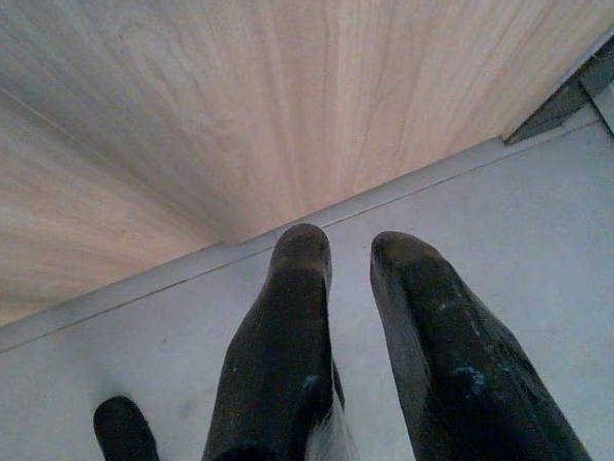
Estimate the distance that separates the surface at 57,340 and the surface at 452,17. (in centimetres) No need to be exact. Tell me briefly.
The 3D distance between the surface at 57,340 and the surface at 452,17 comes to 70 cm.
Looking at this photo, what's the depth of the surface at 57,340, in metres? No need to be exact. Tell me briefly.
The estimated depth of the surface at 57,340 from the camera is 0.66 m.
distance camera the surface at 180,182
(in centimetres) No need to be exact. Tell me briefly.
The surface at 180,182 appears at a camera distance of 38 cm.
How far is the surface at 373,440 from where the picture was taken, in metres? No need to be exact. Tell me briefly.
The surface at 373,440 lies at roughly 0.62 m from the camera.
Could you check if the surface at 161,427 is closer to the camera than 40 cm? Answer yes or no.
No
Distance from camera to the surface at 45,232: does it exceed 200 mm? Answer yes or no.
Yes
